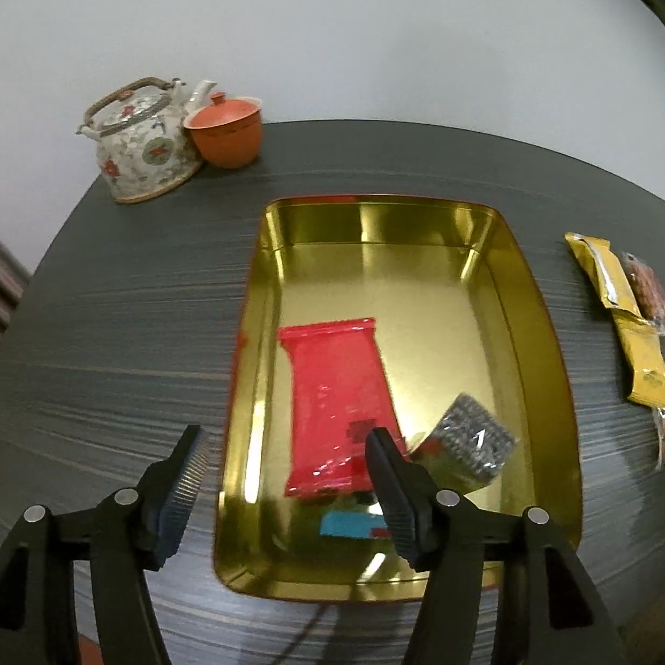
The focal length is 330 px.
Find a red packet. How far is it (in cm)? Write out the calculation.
Location: (338, 391)
Opposite edges: (292, 413), (391, 401)
Size in pixels = sqrt((391 - 292)^2 + (413 - 401)^2) = 100 px
Real size: about 5.3 cm
Distance from the camera = focal length * real size / size in pixels = 330 * 5.3 / 100 = 17.5 cm
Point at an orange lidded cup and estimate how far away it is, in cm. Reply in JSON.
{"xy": [228, 131], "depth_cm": 28.5}
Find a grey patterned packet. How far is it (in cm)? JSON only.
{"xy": [471, 439], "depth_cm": 11.4}
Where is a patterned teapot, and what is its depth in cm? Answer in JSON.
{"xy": [145, 139], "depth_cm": 28.1}
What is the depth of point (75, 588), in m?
0.147
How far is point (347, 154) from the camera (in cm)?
33.2
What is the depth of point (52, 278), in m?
0.303
